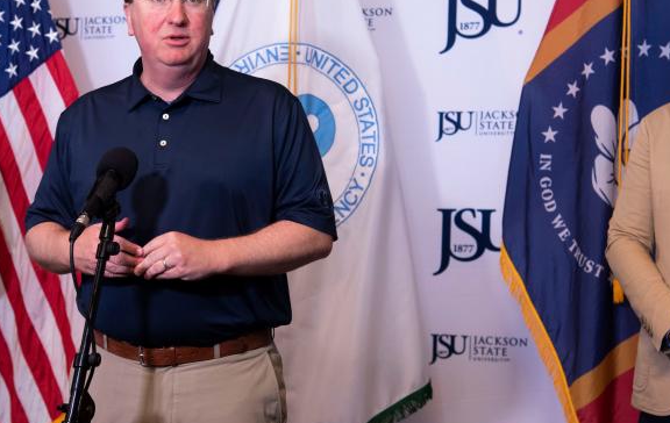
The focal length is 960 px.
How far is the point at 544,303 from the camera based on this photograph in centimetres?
277

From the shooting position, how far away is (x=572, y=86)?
2.79 metres

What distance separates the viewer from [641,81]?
2.77 meters

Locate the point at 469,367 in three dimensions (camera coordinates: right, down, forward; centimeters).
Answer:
(45, 52, 319)

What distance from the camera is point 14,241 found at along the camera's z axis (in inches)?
124

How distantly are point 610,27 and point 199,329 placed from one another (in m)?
1.61

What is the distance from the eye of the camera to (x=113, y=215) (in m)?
1.60

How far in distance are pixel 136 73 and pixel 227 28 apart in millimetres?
987

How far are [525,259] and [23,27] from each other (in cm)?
181

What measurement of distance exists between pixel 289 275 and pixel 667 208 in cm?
111

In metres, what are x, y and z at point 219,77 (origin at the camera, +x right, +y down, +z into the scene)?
(-0.24, -0.28, 2.02)

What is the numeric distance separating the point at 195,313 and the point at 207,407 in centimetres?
18

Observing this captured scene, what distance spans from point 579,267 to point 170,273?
1443 mm

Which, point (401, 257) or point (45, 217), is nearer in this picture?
point (45, 217)

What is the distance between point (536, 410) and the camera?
3.14 m

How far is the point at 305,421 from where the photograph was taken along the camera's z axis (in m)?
2.81

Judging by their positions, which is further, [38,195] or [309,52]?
[309,52]

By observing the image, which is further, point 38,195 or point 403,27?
point 403,27

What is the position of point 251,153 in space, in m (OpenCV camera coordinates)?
(-0.17, -0.12, 1.93)

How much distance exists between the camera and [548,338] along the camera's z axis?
2.76 meters

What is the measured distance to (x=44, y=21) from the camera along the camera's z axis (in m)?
3.20
